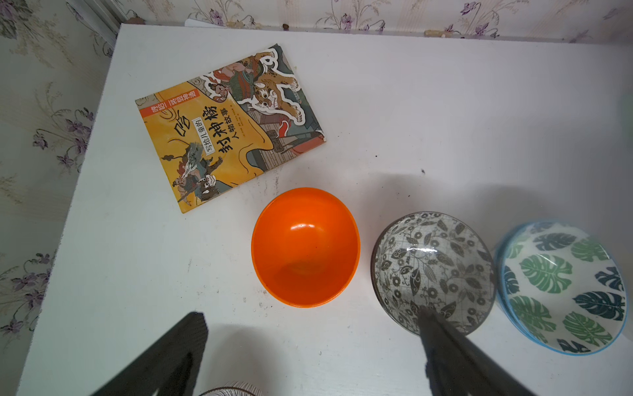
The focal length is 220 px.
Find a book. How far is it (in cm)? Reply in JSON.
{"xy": [229, 124], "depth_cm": 33.3}
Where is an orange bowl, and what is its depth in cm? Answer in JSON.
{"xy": [306, 240], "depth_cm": 27.9}
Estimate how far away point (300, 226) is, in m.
0.279
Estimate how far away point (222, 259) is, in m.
0.302
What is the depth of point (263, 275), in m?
0.229
